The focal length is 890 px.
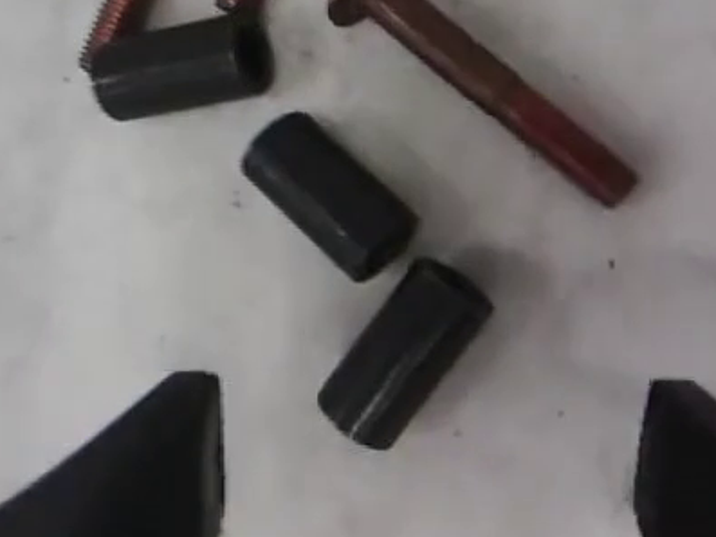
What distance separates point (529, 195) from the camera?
0.174 metres

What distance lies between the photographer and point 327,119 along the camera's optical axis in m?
0.191

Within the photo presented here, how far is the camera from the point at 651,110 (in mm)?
165

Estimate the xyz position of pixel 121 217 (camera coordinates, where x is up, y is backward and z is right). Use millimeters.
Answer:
(12, -210, -54)

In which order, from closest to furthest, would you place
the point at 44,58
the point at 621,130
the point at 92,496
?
the point at 92,496 → the point at 621,130 → the point at 44,58

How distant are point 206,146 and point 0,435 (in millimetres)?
85

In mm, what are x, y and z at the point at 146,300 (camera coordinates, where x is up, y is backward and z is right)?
(-7, -207, -47)

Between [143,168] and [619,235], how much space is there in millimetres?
108

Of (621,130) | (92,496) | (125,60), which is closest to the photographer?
(92,496)

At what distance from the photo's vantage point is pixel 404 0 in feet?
0.567

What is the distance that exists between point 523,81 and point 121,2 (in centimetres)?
9.2

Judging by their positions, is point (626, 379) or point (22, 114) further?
point (22, 114)

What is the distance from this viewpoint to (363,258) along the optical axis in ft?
0.566

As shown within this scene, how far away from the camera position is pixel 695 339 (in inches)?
6.42

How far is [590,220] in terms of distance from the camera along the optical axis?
17.0cm

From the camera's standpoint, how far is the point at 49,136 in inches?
8.56

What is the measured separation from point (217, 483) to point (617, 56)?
108mm

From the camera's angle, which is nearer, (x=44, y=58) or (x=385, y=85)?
(x=385, y=85)

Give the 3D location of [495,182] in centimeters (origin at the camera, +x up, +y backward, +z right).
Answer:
(1.7, -17.7, 2.8)

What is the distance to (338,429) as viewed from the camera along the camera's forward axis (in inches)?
7.46

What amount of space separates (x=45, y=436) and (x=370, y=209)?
3.94 inches

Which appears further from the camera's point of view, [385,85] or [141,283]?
[141,283]

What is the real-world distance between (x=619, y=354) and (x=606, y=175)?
0.112ft
